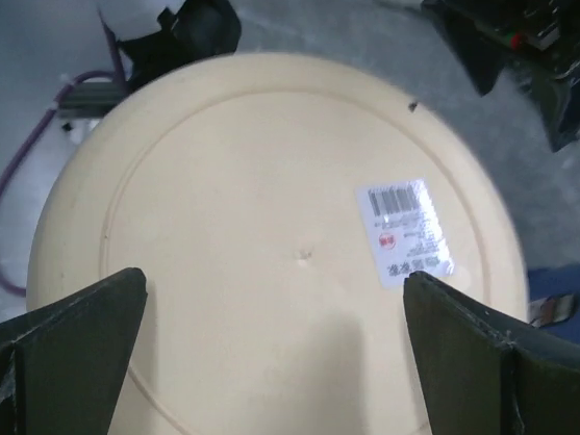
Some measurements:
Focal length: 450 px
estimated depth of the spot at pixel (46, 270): 15.8 cm.
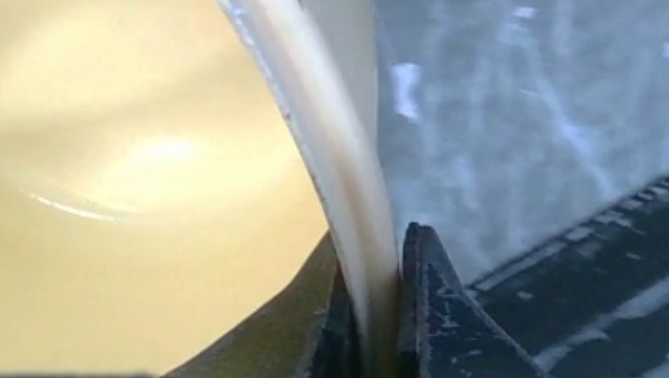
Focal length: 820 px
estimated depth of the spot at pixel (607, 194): 49.5 cm.
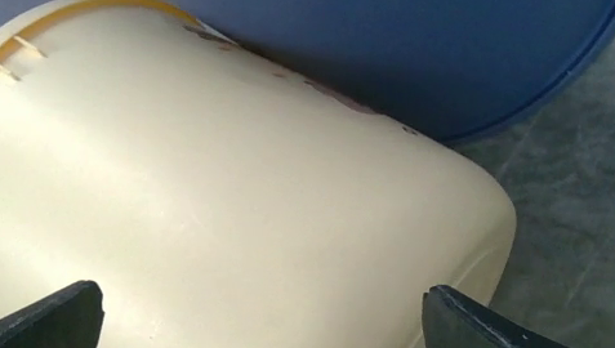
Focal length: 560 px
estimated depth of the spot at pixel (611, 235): 30.6 cm.
